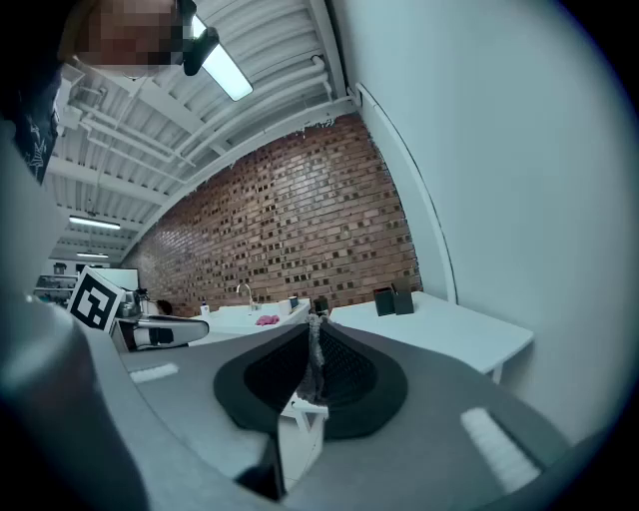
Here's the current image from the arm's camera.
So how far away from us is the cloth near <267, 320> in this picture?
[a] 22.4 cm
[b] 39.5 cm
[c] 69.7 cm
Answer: c
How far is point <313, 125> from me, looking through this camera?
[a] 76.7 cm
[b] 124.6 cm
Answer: b
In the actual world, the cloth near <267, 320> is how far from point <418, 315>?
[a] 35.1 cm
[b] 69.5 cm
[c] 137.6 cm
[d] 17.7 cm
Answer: b
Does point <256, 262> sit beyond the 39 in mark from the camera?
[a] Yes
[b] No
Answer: a
